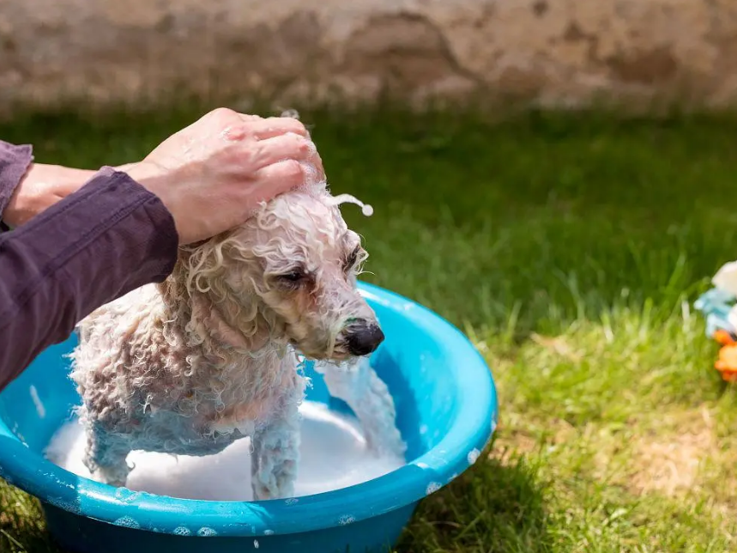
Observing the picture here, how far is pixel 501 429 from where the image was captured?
190cm

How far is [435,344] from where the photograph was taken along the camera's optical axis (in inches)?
67.6

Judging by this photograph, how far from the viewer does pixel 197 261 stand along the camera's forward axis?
1.12 metres

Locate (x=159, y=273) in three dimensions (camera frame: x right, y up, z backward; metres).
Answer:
(-0.24, 0.00, -1.06)

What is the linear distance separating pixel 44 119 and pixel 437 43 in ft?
4.82

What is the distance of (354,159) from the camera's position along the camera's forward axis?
10.4ft

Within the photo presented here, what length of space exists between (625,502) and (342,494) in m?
0.69

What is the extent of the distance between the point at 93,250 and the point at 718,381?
1.53 metres

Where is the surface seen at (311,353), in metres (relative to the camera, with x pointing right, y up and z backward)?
(-0.07, -0.10, -1.14)

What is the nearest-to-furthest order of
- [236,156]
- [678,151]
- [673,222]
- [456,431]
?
[236,156] → [456,431] → [673,222] → [678,151]

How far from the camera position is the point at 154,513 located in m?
1.18

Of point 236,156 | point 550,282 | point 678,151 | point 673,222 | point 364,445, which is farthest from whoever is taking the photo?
point 678,151

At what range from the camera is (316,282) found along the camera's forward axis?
110 centimetres

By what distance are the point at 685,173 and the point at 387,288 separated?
4.68 ft

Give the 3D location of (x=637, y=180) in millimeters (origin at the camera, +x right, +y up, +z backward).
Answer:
(928, 330, -3170)

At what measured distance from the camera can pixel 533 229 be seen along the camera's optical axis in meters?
2.70

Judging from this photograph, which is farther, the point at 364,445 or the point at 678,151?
the point at 678,151

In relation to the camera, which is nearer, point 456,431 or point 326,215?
point 326,215

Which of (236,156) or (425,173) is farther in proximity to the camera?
(425,173)

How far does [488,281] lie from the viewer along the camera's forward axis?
2406 mm

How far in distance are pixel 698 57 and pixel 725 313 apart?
1905 mm

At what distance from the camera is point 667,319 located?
223 centimetres

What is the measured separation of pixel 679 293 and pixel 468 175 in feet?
3.46
